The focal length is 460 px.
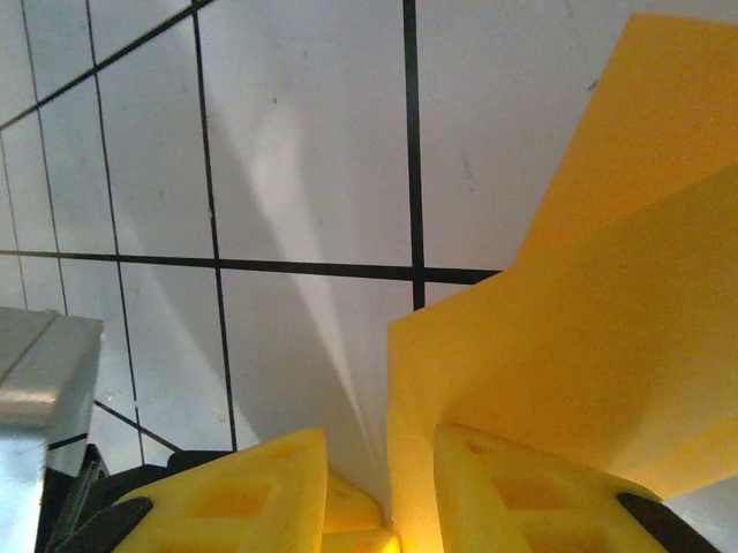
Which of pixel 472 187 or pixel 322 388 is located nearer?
pixel 472 187

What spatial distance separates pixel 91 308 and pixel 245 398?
0.533 ft

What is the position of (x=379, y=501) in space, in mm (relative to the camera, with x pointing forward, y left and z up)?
(148, -4, -72)

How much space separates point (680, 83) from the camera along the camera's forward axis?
82mm

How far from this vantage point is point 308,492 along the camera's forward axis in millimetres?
74

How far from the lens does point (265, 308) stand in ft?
0.566

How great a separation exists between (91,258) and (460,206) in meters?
0.252

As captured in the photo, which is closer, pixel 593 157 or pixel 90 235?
pixel 593 157

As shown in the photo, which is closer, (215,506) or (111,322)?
(215,506)

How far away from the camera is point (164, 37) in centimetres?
19.2

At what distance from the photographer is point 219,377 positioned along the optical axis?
0.201m

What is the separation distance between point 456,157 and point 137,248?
0.613 feet

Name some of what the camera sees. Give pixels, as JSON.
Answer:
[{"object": "paper", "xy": [600, 324]}]

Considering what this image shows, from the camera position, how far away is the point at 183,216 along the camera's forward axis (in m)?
0.201

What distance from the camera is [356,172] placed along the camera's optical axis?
135 millimetres

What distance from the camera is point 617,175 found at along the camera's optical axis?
0.091 meters

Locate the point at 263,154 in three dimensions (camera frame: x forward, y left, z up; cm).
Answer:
(16.1, 3.7, 4.5)

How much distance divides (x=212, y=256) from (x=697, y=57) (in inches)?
6.64
